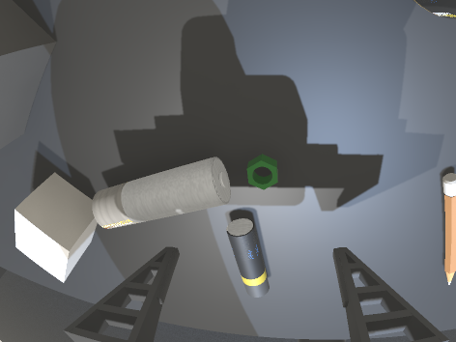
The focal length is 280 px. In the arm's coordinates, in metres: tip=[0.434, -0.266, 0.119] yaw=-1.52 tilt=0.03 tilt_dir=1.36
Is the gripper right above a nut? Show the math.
Nut: pixel (259, 179)
Going straight down, the gripper lands at: (258, 220)
Offset right in the image ≈ 0.002 m
Offset up in the image ≈ 0.027 m
Image right, in the arm's axes = (cos(yaw), sin(yaw)) = (cos(-1.52), sin(-1.52)) = (0.051, -0.999)
Image up, in the arm's axes = (-sin(yaw), cos(yaw)) = (0.999, 0.051)
Move = offset right · image right + offset up · image up = 0.002 · (0.051, -0.999) + 0.027 · (0.999, 0.051) = (0.027, -0.001) m
Goal = tip + move = (0.434, -0.266) + (0.027, -0.001) = (0.461, -0.267) m
Distance to move = √(0.027² + (-0.001)²) = 0.027 m
Lined up (within 0.02 m)? 0.027 ≥ 0.02, so no
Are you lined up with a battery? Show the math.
Battery: pixel (248, 256)
Going straight down, the gripper lands at: (258, 220)
Offset right in the image ≈ -0.005 m
Offset up in the image ≈ -0.012 m
Image right, in the arm's axes = (cos(yaw), sin(yaw)) = (cos(-1.52), sin(-1.52)) = (0.051, -0.999)
Image up, in the arm's axes = (-sin(yaw), cos(yaw)) = (0.999, 0.051)
Move = offset right · image right + offset up · image up = -0.005 · (0.051, -0.999) + (-0.012) · (0.999, 0.051) = (-0.012, 0.004) m
Goal = tip + move = (0.434, -0.266) + (-0.012, 0.004) = (0.422, -0.262) m
Distance to move = √((-0.012)² + 0.004²) = 0.013 m
Lined up (within 0.02 m)? 0.013 < 0.02, so yes
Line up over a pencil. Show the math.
Pencil: pixel (451, 222)
Going straight down, the gripper lands at: (258, 220)
Offset right in the image ≈ 0.105 m
Offset up in the image ≈ 0.003 m
Image right, in the arm's axes = (cos(yaw), sin(yaw)) = (cos(-1.52), sin(-1.52)) = (0.051, -0.999)
Image up, in the arm's axes = (-sin(yaw), cos(yaw)) = (0.999, 0.051)
Move = offset right · image right + offset up · image up = 0.105 · (0.051, -0.999) + 0.003 · (0.999, 0.051) = (0.008, -0.105) m
Goal = tip + move = (0.434, -0.266) + (0.008, -0.105) = (0.442, -0.371) m
Distance to move = √(0.008² + (-0.105)²) = 0.105 m
Lined up already (within 0.02 m)? 0.105 ≥ 0.02, so no
